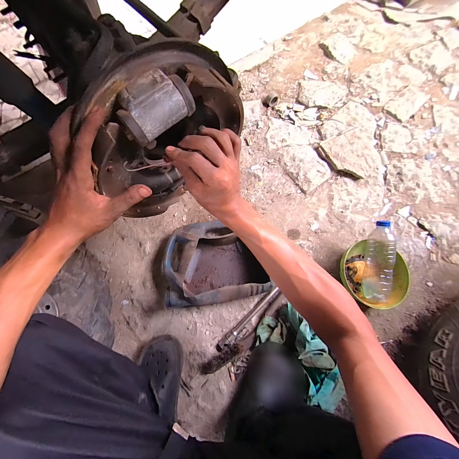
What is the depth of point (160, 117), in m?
0.293
